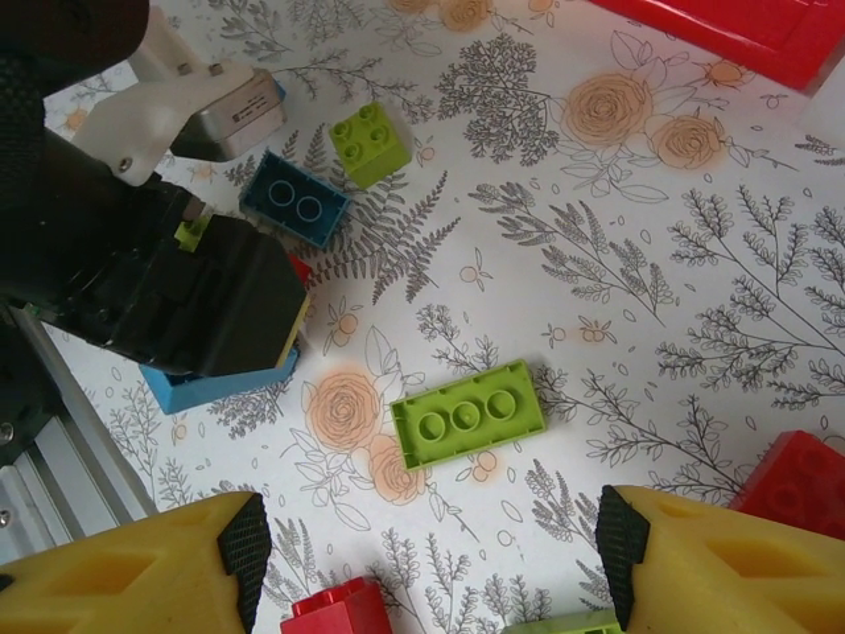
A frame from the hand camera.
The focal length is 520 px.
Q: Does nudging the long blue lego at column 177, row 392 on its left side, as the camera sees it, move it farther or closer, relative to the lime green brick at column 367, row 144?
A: Closer.
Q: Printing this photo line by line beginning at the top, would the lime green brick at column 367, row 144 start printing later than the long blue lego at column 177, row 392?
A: No.
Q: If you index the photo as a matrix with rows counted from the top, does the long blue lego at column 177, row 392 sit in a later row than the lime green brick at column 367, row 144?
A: Yes.
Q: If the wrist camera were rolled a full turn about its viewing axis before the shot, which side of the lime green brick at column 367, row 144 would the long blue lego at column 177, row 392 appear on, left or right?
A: Left.
